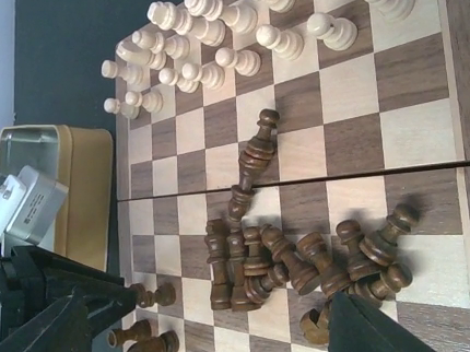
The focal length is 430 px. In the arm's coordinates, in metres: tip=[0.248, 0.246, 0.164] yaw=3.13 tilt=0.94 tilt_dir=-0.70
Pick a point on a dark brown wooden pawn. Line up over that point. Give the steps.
Dark brown wooden pawn: at (379, 245)
Going straight down, the gripper lands at: (430, 263)
Offset right in the image ≈ -0.017 m
Offset up in the image ≈ 0.007 m
Image right, in the arm's axes = (cos(yaw), sin(yaw)) = (cos(3.13), sin(3.13)) = (-1.000, 0.012)
Image up, in the arm's axes = (-sin(yaw), cos(yaw)) = (-0.012, -1.000)
Move = offset right × image right + offset up × image up = -0.017 × (-1.000, 0.012) + 0.007 × (-0.012, -1.000) = (0.017, -0.007) m
Goal = tip + move = (0.248, 0.246) + (0.017, -0.007) = (0.265, 0.239) m
Length of the move = √(0.017² + (-0.007)²) = 0.018 m
Lined up before moving (within 0.02 m)? 0.018 < 0.02, so yes
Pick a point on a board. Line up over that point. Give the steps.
Board: at (423, 92)
Going straight down, the gripper lands at: (430, 263)
Offset right in the image ≈ 0.000 m
Offset up in the image ≈ 0.075 m
Image right, in the arm's axes = (cos(yaw), sin(yaw)) = (cos(3.13), sin(3.13)) = (-1.000, 0.012)
Image up, in the arm's axes = (-sin(yaw), cos(yaw)) = (-0.012, -1.000)
Move = offset right × image right + offset up × image up = 0.000 × (-1.000, 0.012) + 0.075 × (-0.012, -1.000) = (-0.001, -0.075) m
Goal = tip + move = (0.248, 0.246) + (-0.001, -0.075) = (0.247, 0.171) m
Length of the move = √((-0.001)² + (-0.075)²) = 0.075 m
Lined up before moving (within 0.02 m)? 0.075 ≥ 0.02, so no
